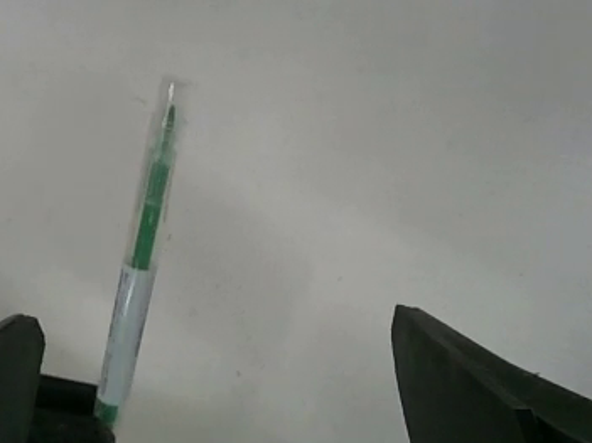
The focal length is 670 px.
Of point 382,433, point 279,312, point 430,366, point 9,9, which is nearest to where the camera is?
point 430,366

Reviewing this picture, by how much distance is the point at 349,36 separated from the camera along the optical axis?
31.3cm

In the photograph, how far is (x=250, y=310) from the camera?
313mm

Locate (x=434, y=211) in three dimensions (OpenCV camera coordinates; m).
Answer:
(0.057, -0.004, 0.283)

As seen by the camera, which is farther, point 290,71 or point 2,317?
point 2,317

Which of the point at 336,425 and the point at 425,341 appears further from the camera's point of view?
the point at 336,425

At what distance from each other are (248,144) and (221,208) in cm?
3.4

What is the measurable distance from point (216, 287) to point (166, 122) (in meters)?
0.094

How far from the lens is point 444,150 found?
286 millimetres

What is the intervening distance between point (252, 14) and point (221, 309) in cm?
14.8

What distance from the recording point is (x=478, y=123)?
0.923ft

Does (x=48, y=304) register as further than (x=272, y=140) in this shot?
Yes

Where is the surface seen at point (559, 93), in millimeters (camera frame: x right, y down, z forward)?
(102, -50, 270)

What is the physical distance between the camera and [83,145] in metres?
0.374

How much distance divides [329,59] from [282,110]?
3.2 centimetres

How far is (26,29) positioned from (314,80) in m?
0.209

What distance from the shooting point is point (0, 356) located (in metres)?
0.118

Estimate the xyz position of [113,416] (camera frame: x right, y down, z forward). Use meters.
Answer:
(-0.057, 0.061, 0.202)

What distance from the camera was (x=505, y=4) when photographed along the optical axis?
28.5 centimetres

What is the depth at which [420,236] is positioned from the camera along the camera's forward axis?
0.932 feet

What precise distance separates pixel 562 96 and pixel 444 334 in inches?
6.99

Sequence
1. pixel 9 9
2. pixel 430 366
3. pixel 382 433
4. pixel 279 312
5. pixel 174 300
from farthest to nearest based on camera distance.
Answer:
pixel 9 9 > pixel 174 300 > pixel 279 312 > pixel 382 433 > pixel 430 366

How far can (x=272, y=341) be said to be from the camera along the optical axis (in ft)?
1.002
